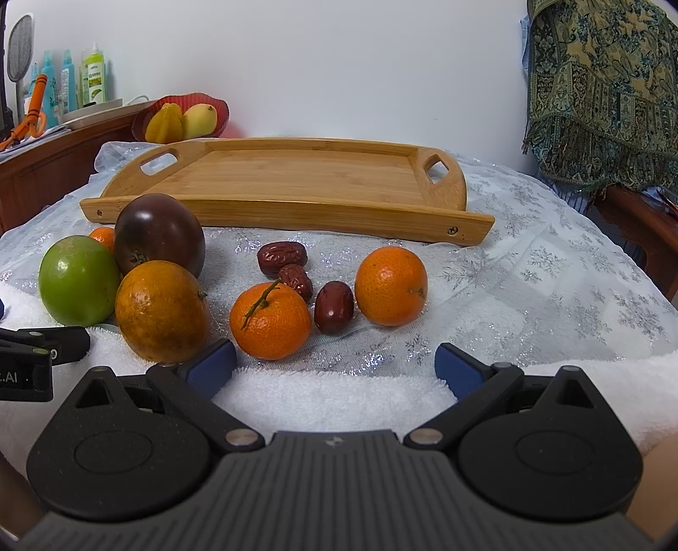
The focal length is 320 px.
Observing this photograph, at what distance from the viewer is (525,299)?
18.5cm

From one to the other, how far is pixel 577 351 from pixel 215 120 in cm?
65.9

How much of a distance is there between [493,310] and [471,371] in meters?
0.092

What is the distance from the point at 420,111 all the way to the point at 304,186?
0.512m

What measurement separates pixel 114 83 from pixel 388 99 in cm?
79.4

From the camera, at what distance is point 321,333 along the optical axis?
16.0 centimetres

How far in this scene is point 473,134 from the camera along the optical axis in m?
0.666

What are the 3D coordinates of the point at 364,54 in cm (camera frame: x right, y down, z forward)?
(6.3, -49.3, 59.5)

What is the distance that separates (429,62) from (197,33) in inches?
22.68

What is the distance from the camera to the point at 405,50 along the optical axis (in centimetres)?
57.7

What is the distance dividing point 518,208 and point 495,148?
1.517 feet

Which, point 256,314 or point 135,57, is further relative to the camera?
point 135,57

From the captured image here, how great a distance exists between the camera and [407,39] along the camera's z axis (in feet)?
1.840

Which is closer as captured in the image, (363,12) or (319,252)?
(319,252)

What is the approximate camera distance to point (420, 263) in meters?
0.158

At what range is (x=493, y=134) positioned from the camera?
656mm

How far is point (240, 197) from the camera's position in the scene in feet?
0.747

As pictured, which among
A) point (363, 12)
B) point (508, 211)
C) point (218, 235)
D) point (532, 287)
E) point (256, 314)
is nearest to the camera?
point (256, 314)

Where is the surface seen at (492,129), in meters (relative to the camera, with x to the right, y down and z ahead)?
(0.382, -0.348, 0.650)

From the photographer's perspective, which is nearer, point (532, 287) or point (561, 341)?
point (561, 341)

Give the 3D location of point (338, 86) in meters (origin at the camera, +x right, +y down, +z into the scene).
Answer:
(0.005, -0.429, 0.643)

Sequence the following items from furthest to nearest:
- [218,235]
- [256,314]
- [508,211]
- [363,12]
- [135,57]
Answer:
[135,57]
[363,12]
[508,211]
[218,235]
[256,314]

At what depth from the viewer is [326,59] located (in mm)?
608
